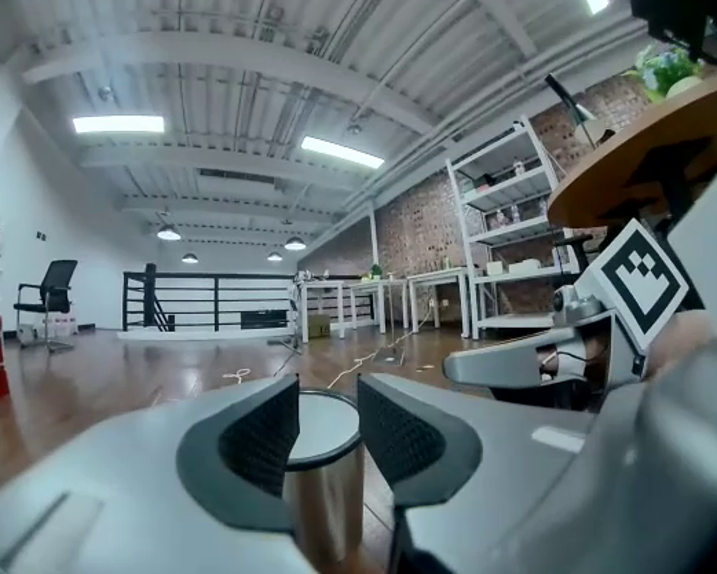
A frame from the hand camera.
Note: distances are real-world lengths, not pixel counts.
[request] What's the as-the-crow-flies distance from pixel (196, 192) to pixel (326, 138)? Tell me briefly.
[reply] About 10.3 feet apart.
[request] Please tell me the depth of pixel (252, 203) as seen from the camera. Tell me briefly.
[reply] About 14.4 feet from the camera.
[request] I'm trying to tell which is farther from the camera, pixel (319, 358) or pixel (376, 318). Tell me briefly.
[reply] Looks like pixel (376, 318).
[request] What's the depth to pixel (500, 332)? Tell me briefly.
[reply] Estimated at 6.9 feet.
